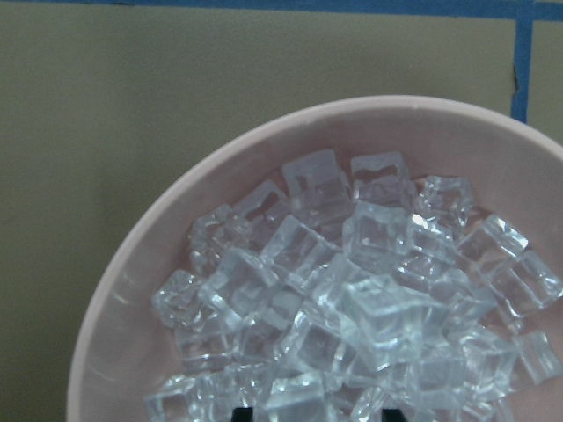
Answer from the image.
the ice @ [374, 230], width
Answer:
About 2.6 cm, judging by the image.
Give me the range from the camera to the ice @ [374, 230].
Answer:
I'd say 16.8 cm.
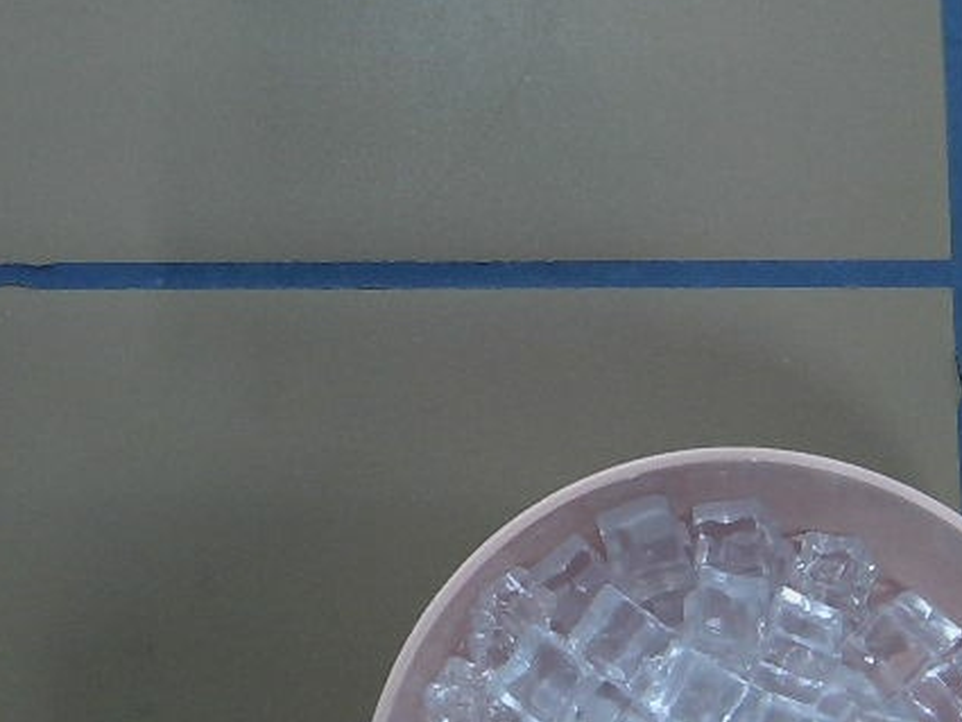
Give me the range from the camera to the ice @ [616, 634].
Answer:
I'd say 31.3 cm.
